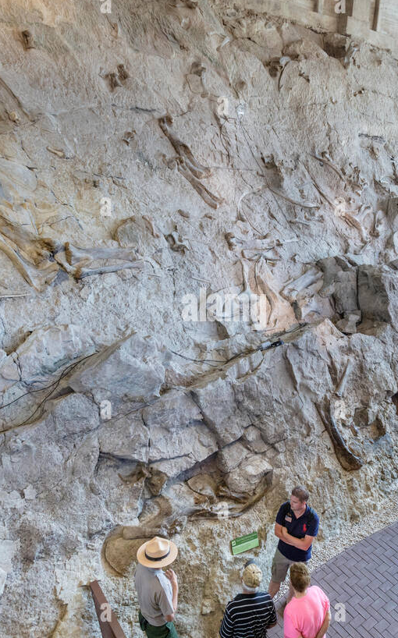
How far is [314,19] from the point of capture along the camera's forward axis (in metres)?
14.1

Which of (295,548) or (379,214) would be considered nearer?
(295,548)

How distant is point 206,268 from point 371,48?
10.9 metres

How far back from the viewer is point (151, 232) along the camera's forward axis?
27.4 ft

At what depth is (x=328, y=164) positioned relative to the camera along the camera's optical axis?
40.0 ft

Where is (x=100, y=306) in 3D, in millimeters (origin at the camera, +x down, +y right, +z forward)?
(-167, -1374, 7043)

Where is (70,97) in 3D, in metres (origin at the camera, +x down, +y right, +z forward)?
(-3.84, -2.22, 8.98)

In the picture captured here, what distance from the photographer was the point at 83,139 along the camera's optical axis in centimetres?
880

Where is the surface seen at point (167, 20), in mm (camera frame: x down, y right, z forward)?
(-6148, -627, 10622)

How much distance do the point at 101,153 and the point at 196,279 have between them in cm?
281

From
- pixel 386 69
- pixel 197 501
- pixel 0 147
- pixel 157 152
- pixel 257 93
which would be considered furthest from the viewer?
pixel 386 69

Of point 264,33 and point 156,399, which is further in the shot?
point 264,33

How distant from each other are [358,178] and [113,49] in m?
6.51

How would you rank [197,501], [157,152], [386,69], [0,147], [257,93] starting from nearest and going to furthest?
1. [197,501]
2. [0,147]
3. [157,152]
4. [257,93]
5. [386,69]

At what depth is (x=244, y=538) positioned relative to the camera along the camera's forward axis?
4.73 meters

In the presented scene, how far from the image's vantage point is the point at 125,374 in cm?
597

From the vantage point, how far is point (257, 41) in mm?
12452

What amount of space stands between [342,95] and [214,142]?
5.19m

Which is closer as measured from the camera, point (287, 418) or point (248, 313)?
point (287, 418)

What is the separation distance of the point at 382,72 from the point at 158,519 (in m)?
14.8

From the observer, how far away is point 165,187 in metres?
9.19

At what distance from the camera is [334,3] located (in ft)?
48.1

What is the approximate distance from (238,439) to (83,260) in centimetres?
332
